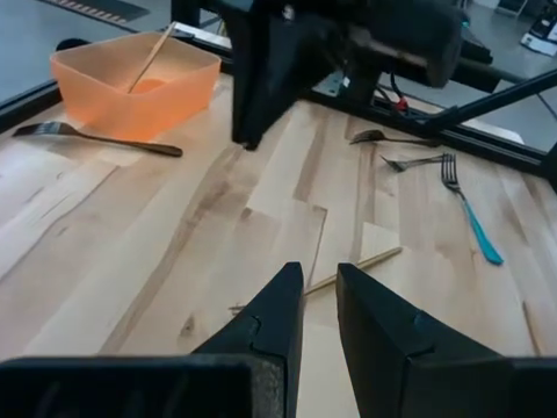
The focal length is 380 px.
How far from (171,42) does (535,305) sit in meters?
0.576

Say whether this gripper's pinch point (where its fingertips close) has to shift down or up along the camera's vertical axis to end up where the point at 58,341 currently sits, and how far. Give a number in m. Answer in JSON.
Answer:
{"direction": "down", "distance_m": 0.070}

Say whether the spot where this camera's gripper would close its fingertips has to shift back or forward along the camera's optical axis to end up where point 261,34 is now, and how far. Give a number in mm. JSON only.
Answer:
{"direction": "forward", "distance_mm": 107}

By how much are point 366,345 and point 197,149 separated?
0.417 m

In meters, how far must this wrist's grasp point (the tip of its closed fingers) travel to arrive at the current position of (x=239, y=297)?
0.217

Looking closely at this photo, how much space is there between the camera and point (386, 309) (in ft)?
0.245

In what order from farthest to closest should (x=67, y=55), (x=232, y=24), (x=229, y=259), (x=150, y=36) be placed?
1. (x=150, y=36)
2. (x=67, y=55)
3. (x=229, y=259)
4. (x=232, y=24)

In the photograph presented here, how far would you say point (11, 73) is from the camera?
208.7 centimetres

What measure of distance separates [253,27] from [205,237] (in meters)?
0.203

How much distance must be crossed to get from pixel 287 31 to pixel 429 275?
0.293 m

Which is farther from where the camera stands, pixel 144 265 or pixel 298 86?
pixel 144 265

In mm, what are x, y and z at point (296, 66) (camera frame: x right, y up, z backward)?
(10, 79, -210)

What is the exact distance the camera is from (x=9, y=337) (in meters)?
0.250

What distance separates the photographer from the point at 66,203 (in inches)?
13.77

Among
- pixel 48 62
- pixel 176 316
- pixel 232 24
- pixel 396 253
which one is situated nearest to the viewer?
pixel 232 24

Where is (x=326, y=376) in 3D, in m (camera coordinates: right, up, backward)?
(0.036, -0.125, -0.277)

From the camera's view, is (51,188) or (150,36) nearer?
(51,188)

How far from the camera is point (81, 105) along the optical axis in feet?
1.428

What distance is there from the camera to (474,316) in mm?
357

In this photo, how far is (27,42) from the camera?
2.403 metres

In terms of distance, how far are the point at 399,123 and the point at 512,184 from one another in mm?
204

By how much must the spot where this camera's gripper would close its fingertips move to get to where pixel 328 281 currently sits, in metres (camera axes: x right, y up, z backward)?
(0.035, -0.047, -0.239)

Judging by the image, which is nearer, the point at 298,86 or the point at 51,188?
the point at 298,86

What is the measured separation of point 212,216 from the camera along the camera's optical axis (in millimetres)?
381

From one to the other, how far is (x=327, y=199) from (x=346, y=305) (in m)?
0.360

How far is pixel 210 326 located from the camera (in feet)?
0.947

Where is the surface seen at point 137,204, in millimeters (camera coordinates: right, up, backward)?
(-138, 4, -370)
